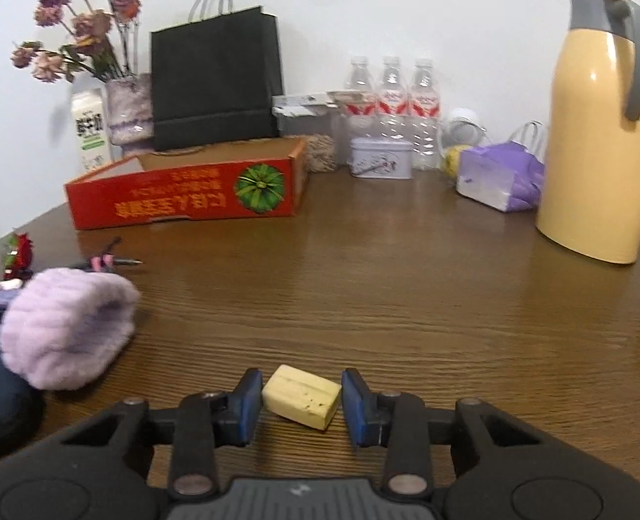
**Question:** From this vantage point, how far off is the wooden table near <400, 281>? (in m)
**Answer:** 0.286 meters

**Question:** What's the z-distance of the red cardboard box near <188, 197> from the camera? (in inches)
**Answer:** 16.7 inches

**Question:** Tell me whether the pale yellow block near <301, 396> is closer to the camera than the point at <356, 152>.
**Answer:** yes

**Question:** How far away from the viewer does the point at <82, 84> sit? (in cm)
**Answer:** 74.3 centimeters

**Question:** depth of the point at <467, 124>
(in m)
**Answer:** 0.610 meters

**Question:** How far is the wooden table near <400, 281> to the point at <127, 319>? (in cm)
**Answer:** 20.5 centimeters

